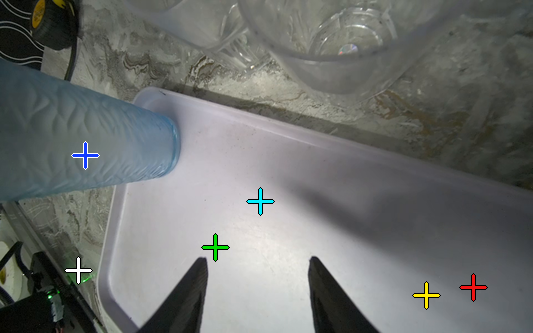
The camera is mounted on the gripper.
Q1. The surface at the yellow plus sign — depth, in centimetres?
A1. about 11.5cm

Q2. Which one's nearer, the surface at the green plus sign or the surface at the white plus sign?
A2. the surface at the green plus sign

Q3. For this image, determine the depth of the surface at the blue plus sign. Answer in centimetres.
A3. about 12.4cm

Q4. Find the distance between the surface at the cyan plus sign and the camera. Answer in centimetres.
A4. about 16.1cm

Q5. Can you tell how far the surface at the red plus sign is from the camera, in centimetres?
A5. about 10.7cm

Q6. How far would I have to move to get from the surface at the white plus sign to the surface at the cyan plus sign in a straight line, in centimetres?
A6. about 32.1cm

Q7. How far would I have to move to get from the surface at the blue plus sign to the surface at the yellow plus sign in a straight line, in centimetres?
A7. about 23.3cm

